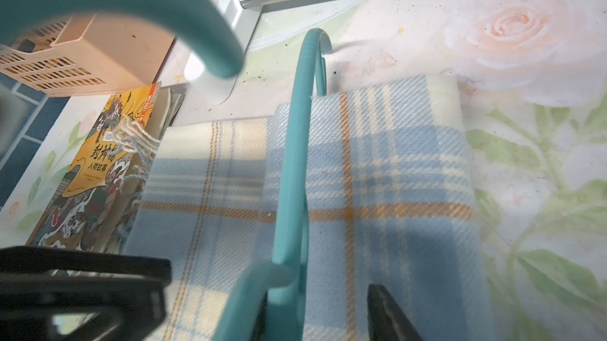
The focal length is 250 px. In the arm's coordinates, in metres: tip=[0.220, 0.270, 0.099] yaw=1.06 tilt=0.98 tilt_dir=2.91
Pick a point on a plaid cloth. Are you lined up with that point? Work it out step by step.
Plaid cloth: pixel (387, 184)
Going straight down, the gripper lands at: (312, 296)
Gap right in the image ~ 0.028 m
Gap up in the image ~ 0.056 m
Image right, in the arm's axes = (cos(yaw), sin(yaw)) = (cos(1.06), sin(1.06)) = (0.489, 0.872)
Image up, in the arm's axes = (-sin(yaw), cos(yaw)) = (-0.872, 0.489)
Move = gap right * image right + gap up * image up = 0.028 * (0.489, 0.872) + 0.056 * (-0.872, 0.489) = (-0.035, 0.052) m
Target = tip + move = (0.220, 0.270) + (-0.035, 0.052) = (0.185, 0.322) m
Distance to move = sqrt((-0.035)**2 + 0.052**2) = 0.063 m
Lined up (within 0.02 m)? 0.063 >= 0.02, so no
